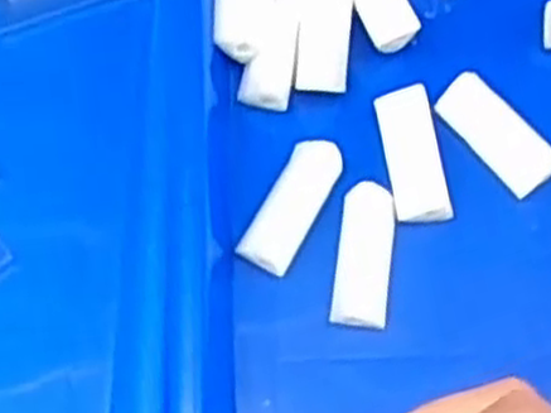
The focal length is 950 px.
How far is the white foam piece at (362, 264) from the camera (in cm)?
31.5
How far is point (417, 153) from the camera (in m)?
0.322
